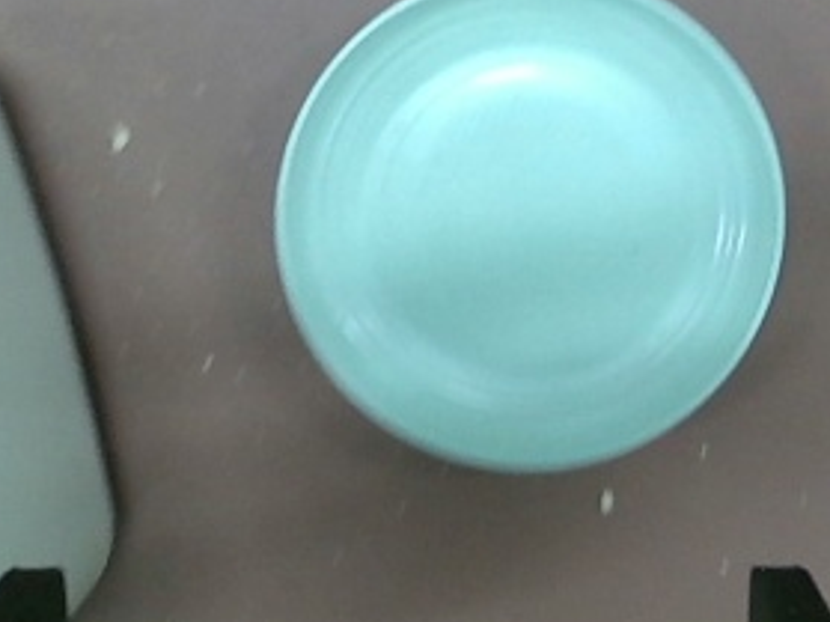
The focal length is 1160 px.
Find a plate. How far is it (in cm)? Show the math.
Pixel: (531, 188)
Endpoints: (278, 217), (783, 217)
Size in pixels = 783 − 278 = 505 px
Actual size ≈ 19.9 cm
Distance from the camera = focal length × actual size ÷ size in pixels = 1160 × 19.9 ÷ 505 = 45.7 cm
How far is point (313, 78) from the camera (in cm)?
47.3
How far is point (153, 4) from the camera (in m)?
0.470
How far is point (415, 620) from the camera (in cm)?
49.5
